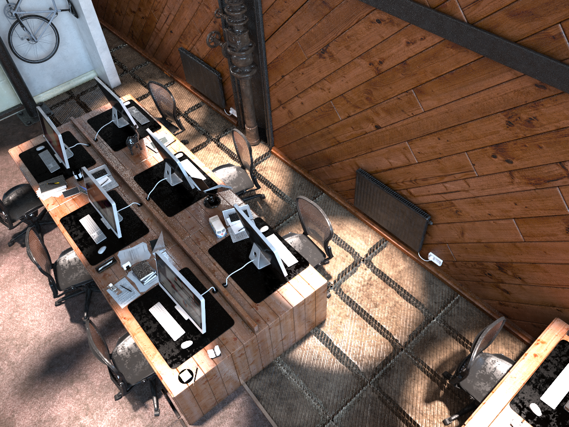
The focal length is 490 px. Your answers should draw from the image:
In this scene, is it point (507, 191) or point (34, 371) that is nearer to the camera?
point (507, 191)

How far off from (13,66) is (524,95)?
6917mm

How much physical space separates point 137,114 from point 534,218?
4923 millimetres

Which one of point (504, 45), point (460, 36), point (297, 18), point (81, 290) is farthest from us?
point (81, 290)

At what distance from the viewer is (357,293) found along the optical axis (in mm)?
5505

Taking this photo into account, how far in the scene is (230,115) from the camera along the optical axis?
7518 mm

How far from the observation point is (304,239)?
5449 millimetres

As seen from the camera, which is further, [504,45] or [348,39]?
[348,39]

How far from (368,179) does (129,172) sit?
281cm

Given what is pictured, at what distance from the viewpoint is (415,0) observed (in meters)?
3.87

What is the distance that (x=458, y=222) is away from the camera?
490 cm

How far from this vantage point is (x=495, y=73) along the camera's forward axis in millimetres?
3671

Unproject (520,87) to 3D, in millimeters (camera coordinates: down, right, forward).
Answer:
(-918, 1714, 3580)

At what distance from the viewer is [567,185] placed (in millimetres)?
3730

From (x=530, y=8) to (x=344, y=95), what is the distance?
86.5 inches

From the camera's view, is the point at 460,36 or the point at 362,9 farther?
the point at 362,9

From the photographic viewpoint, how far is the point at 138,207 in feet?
18.1

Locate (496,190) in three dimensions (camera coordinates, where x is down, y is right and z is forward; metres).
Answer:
(-0.20, 1.84, 4.29)

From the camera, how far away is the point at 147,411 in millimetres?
4755

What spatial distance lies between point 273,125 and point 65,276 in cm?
322

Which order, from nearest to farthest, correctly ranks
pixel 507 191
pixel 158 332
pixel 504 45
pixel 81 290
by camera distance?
pixel 504 45, pixel 507 191, pixel 158 332, pixel 81 290

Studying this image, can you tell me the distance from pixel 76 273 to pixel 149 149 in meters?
1.75

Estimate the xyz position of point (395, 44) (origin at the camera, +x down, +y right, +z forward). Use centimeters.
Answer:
(-146, 96, 427)
